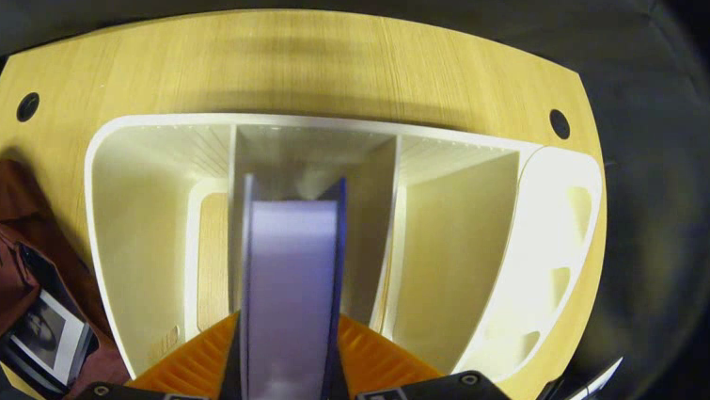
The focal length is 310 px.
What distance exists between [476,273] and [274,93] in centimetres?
29.1

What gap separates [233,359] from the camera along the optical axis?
0.10 m

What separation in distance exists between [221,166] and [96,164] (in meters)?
0.11

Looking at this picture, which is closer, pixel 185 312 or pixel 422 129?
pixel 422 129

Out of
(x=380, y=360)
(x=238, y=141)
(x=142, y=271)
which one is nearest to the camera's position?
(x=380, y=360)

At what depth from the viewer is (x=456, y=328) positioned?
0.21m

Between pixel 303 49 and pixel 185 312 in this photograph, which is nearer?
pixel 185 312

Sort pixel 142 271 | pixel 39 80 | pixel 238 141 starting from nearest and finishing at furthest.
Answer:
pixel 238 141 → pixel 142 271 → pixel 39 80

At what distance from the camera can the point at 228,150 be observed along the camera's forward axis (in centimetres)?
17.5

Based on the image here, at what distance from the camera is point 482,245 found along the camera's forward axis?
0.20 meters

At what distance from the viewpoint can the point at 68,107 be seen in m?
0.25

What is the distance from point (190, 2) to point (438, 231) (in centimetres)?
39.8

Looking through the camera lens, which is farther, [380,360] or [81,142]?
[81,142]

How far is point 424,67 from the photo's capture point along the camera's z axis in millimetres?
374

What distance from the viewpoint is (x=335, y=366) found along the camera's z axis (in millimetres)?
105

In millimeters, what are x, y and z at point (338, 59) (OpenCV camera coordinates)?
(-12, -196, 344)

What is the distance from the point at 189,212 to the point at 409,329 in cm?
27.2

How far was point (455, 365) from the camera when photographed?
192mm

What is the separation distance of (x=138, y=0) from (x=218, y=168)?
0.868 ft

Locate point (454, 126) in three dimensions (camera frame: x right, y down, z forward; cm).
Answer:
(13.5, -10.5, 37.6)

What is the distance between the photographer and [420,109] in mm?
365

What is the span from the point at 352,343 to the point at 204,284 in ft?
0.76

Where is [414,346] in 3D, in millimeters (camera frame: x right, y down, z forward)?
(69, 164, 272)
